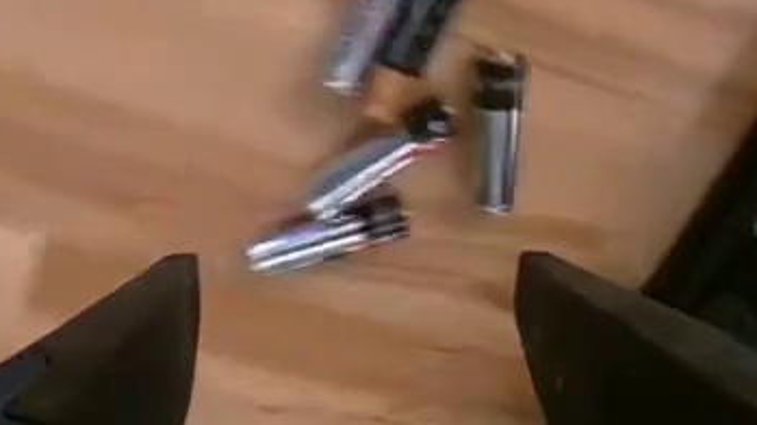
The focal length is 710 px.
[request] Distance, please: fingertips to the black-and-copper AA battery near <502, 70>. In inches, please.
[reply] Around 4.5in
